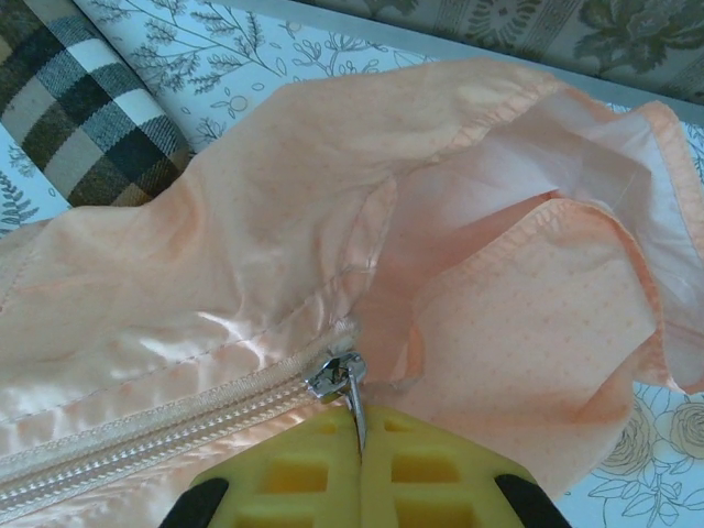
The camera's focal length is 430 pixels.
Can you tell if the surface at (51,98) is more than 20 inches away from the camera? no
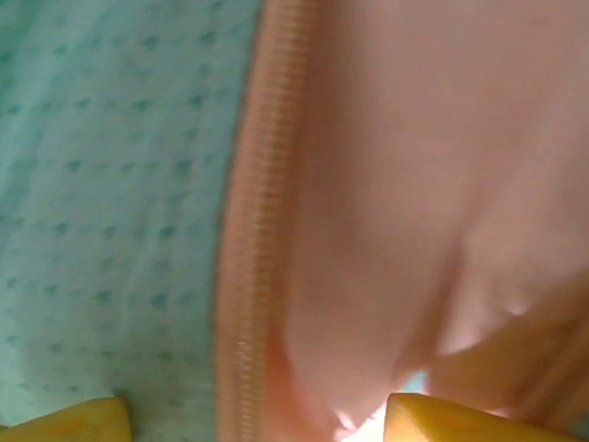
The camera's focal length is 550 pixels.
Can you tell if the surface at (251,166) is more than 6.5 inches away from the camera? no
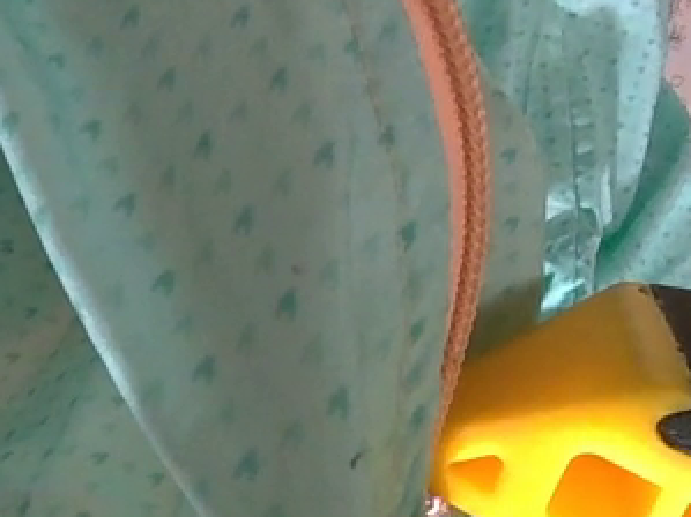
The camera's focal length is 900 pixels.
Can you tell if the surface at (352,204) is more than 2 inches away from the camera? yes
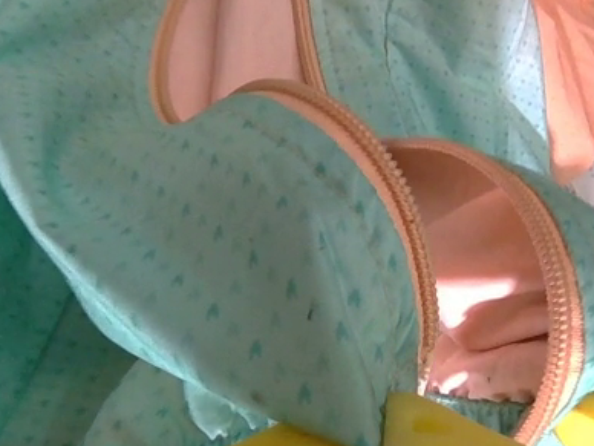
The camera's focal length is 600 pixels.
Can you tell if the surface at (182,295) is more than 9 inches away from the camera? no
